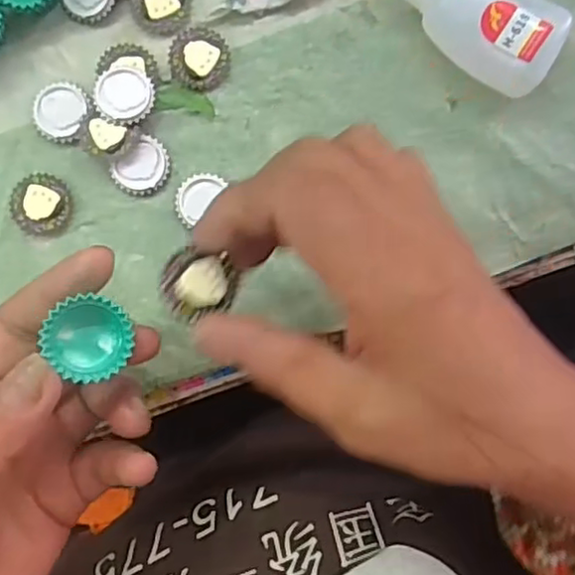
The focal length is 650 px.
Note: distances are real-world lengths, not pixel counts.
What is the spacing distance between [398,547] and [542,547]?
0.177 ft

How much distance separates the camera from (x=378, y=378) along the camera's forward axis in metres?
0.20

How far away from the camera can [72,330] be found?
0.25 metres

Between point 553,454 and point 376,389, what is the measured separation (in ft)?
0.20

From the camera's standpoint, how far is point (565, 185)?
0.32 m

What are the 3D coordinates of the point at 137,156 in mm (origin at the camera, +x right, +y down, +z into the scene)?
(-70, -62, 302)

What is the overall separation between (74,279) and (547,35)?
0.23 metres

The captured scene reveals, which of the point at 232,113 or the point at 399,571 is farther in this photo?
the point at 232,113

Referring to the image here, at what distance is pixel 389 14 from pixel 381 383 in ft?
0.64

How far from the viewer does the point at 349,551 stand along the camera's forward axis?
28.3 centimetres

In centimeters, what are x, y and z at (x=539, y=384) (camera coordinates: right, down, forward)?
(8.1, 3.1, 21.3)

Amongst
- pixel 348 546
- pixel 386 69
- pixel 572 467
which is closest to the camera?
pixel 572 467

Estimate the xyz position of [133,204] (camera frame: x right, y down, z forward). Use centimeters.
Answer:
(-7.3, -4.0, 30.8)

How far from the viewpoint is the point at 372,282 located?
7.41 inches

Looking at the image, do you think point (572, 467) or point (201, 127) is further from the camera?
point (201, 127)

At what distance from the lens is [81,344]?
0.808 feet

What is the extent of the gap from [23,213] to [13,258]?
0.076 feet

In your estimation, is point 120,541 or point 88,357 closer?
point 88,357

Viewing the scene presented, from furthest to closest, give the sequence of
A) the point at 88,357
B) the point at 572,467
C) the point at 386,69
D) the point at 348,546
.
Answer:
the point at 386,69, the point at 348,546, the point at 88,357, the point at 572,467

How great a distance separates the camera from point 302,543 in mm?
288

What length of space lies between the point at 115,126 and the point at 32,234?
65 mm

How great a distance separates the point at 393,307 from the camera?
18.9 centimetres

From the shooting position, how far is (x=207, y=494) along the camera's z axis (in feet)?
1.05
